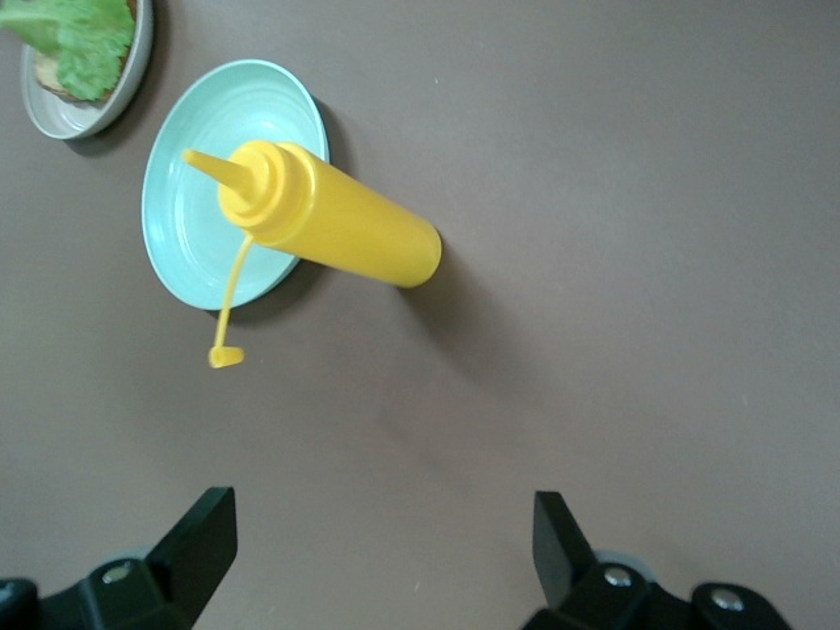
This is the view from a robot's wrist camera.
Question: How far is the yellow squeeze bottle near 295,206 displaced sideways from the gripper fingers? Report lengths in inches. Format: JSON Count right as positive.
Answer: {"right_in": -1.6}

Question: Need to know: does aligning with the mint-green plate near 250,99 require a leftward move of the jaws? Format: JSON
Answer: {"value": true}

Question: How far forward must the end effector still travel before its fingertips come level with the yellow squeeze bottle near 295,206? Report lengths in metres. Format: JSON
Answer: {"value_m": 0.060}

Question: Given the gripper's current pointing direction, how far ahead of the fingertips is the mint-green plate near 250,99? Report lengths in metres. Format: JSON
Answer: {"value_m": 0.277}

